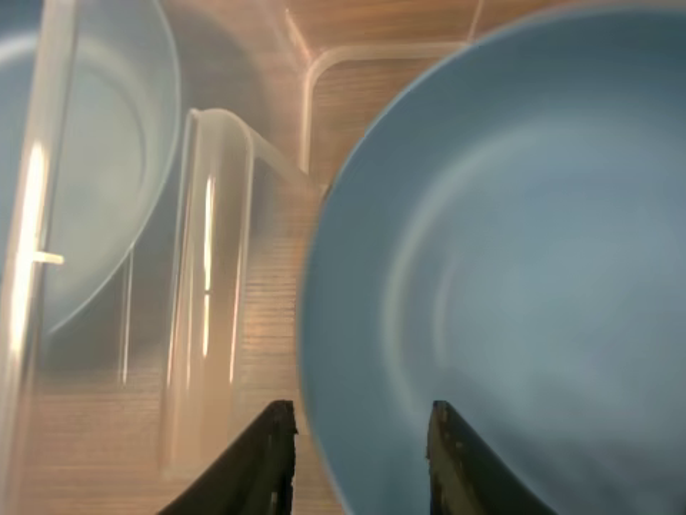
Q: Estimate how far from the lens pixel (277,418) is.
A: Around 3.3 inches.
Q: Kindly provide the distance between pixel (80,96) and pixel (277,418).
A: Around 9.4 inches.
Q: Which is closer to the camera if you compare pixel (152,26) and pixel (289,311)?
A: Pixel (289,311).
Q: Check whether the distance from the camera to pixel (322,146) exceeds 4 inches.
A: Yes.
